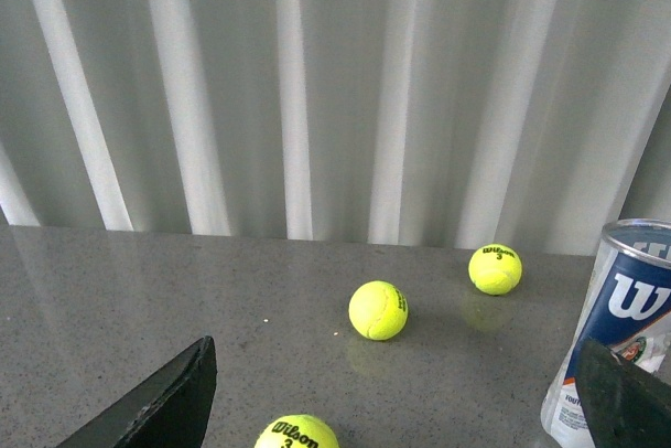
left or right of the jaws: the can at pixel x=617, y=328 -> right
In the approach direction, what's the distance between the fingertips and the can at pixel x=617, y=328? Answer in centimetres. -> 17.0 centimeters
